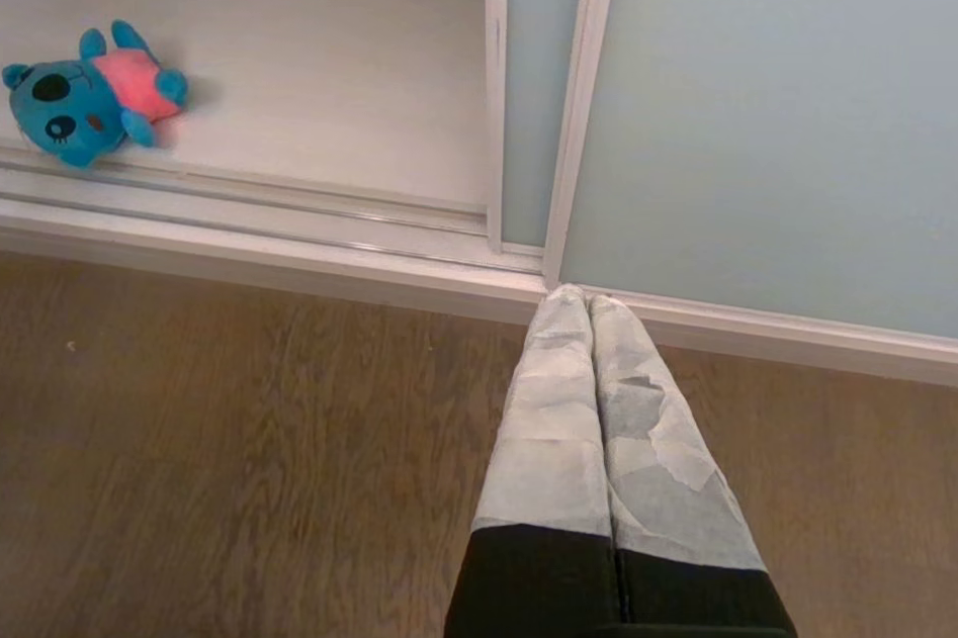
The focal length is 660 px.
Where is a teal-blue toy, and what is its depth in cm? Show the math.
Location: (87, 100)
Endpoints: (22, 131), (164, 68)
Size in pixels = √((164 − 22)² + (131 − 68)²) = 155 px
Actual size ≈ 15.5 cm
Distance = focal length × actual size / size in pixels = 660 × 15.5 / 155 = 66.0 cm
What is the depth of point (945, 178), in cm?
48.0
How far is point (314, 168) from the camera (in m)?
0.745
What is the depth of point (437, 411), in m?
0.714
